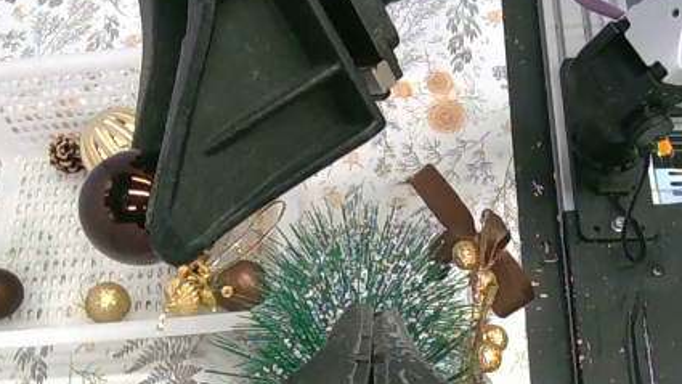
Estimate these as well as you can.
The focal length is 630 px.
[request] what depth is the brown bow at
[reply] 12.8 in.
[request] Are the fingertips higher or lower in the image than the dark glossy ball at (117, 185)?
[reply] Lower.
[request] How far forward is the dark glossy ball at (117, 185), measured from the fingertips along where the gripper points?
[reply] 2.1 in.
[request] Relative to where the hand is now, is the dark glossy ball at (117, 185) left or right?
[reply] Left.
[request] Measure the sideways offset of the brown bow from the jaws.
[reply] 2.8 in to the right.
